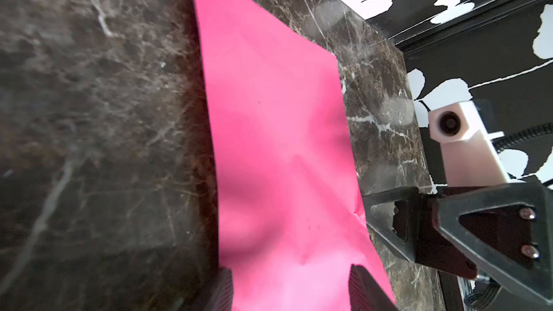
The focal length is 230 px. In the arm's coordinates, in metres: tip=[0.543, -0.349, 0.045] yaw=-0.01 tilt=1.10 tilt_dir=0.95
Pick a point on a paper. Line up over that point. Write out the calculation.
Paper: at (294, 239)
Spot straight below the gripper: (255, 270)
Gap right in the image: about 0.026 m
Gap up in the image: about 0.013 m
Image right, in the arm's axes = (cos(yaw), sin(yaw)) = (cos(-0.01), sin(-0.01)) = (1.000, -0.010)
Image up, in the arm's axes = (-sin(yaw), cos(yaw)) = (0.010, 1.000)
Move = gap right * image right + gap up * image up = 0.026 * (1.000, -0.010) + 0.013 * (0.010, 1.000) = (0.026, 0.013) m
New position = tip + move = (0.543, -0.349) + (0.026, 0.013) = (0.569, -0.336) m
Length of the move = sqrt(0.026^2 + 0.013^2) = 0.029 m
Lined up already (within 0.02 m)? 0.029 >= 0.02, so no
